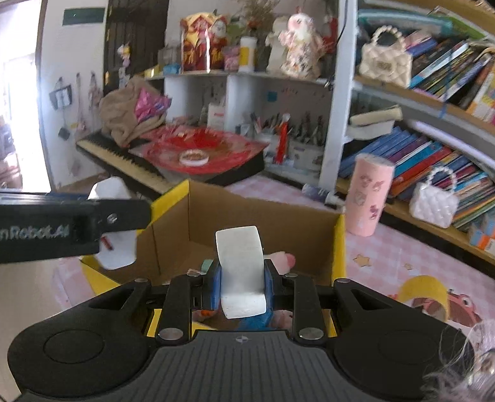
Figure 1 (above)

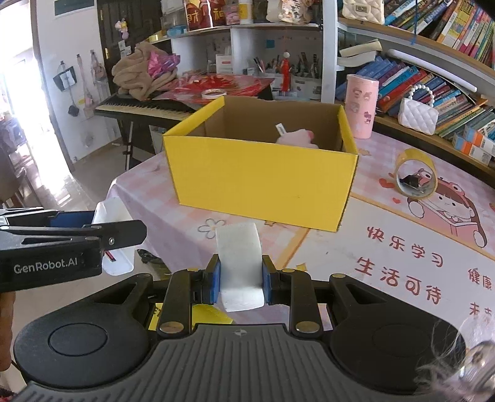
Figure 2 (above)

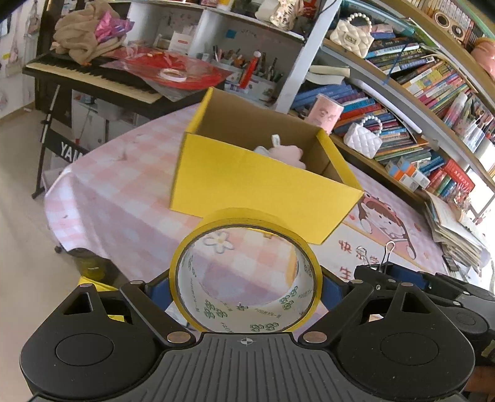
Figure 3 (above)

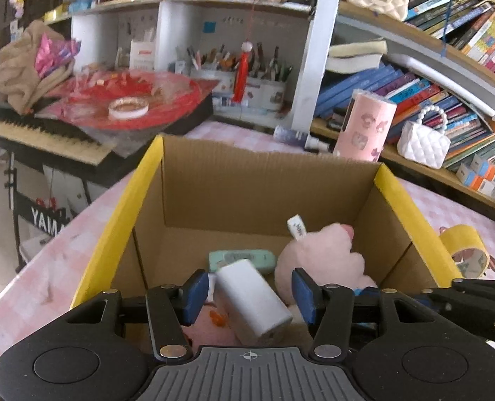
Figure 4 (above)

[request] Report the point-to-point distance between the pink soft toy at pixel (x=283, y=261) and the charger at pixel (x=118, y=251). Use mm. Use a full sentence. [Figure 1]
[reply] Measured point to point, the pink soft toy at pixel (x=283, y=261) and the charger at pixel (x=118, y=251) are 190 mm apart.
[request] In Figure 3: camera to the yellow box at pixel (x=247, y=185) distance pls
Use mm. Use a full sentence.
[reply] The yellow box at pixel (x=247, y=185) sits 277 mm from the camera.
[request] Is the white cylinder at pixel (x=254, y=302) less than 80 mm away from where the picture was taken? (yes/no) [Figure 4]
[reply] No
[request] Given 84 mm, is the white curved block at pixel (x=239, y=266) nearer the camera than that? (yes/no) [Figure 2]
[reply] No
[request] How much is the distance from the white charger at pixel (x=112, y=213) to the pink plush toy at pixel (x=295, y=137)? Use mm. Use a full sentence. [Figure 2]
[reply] The straight-line distance between the white charger at pixel (x=112, y=213) and the pink plush toy at pixel (x=295, y=137) is 293 mm.
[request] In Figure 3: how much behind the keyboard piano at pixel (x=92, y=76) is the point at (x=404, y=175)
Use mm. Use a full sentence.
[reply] The camera's distance to the point at (x=404, y=175) is greater than its distance to the keyboard piano at pixel (x=92, y=76) by 163 mm.
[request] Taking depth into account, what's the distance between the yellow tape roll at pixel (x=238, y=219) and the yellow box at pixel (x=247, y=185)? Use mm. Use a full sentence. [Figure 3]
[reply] The distance from the yellow tape roll at pixel (x=238, y=219) to the yellow box at pixel (x=247, y=185) is 170 mm.
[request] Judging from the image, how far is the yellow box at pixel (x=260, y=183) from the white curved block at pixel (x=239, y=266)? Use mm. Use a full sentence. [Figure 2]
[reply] A straight line from the yellow box at pixel (x=260, y=183) to the white curved block at pixel (x=239, y=266) would be 170 mm long.
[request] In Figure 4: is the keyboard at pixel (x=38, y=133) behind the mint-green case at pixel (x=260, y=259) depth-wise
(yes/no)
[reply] Yes
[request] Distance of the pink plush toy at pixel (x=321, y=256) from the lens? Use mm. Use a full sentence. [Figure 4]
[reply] The camera is separated from the pink plush toy at pixel (x=321, y=256) by 205 mm.
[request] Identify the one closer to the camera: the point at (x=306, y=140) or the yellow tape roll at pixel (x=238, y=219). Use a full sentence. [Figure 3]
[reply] Out of the point at (x=306, y=140) and the yellow tape roll at pixel (x=238, y=219), closest to the camera is the yellow tape roll at pixel (x=238, y=219).
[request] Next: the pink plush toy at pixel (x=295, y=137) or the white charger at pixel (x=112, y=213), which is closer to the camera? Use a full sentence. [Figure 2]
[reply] Comparing how far the pink plush toy at pixel (x=295, y=137) and the white charger at pixel (x=112, y=213) are from the camera, the nearer is the white charger.
